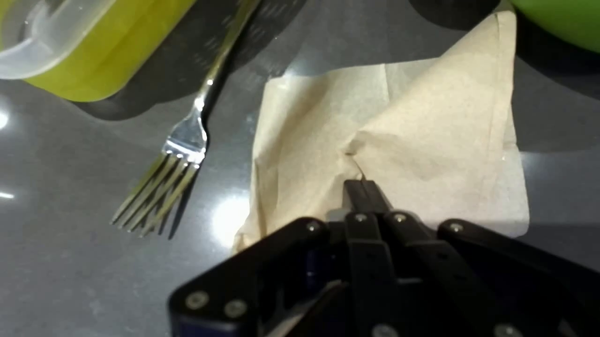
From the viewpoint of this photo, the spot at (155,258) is 0.191 metres away.
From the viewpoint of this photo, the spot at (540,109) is 0.190 metres away.
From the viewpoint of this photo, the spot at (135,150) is 0.205 metres away.
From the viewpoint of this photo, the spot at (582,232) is 0.176 metres away.
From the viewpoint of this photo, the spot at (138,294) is 0.188 metres away.
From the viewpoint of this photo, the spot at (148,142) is 0.205 metres away.
